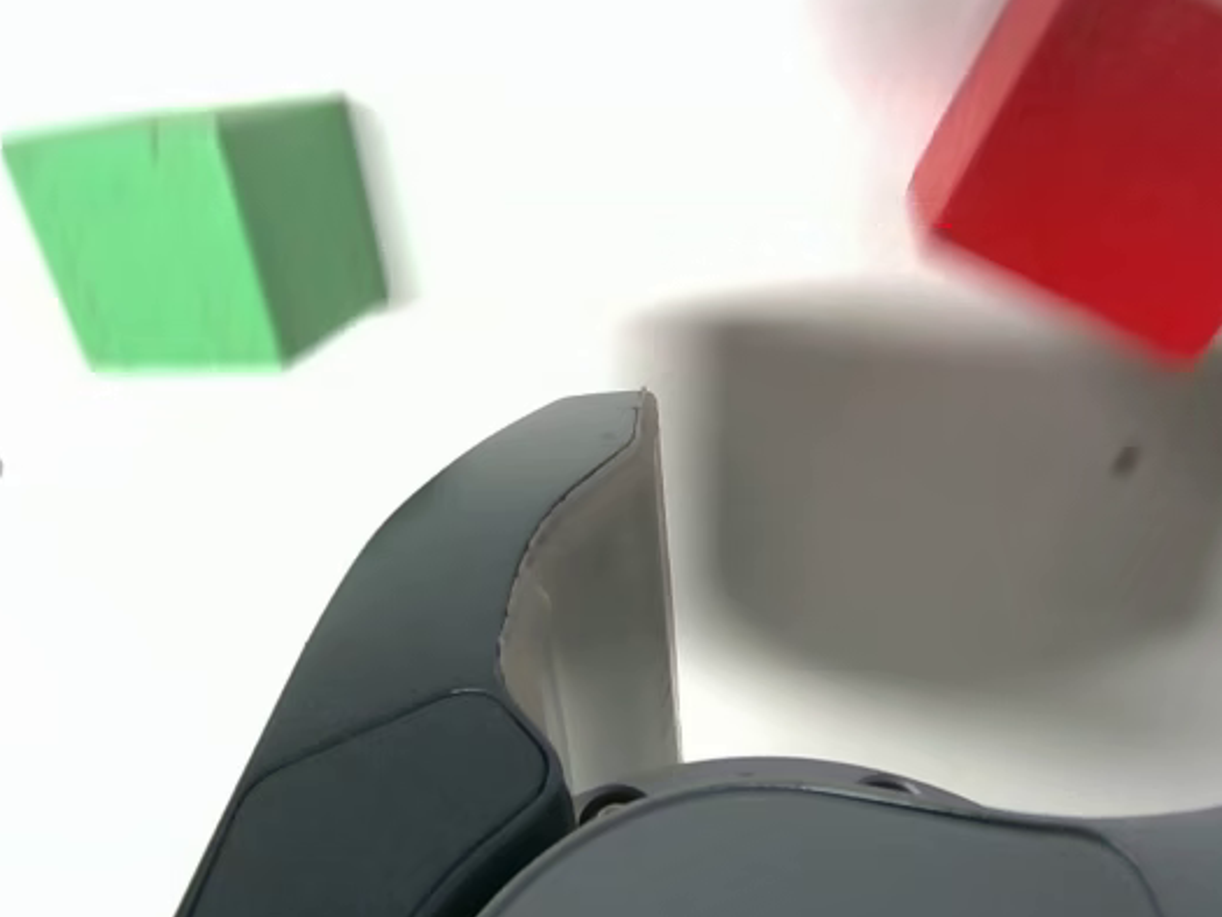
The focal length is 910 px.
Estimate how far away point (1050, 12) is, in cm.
10.5
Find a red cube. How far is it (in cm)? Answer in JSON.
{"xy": [1157, 145], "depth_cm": 10.7}
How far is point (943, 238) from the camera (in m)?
0.12
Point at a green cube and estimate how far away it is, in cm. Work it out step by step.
Pixel: (194, 231)
Opposite edges: (47, 267), (371, 213)
Size in pixels = sqrt((371 - 47)**2 + (267 - 213)**2) = 328 px
True size ~ 5.5 cm
Depth = focal length * true size / size in pixels = 910 * 5.5 / 328 = 15.3 cm
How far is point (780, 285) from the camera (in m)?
0.17
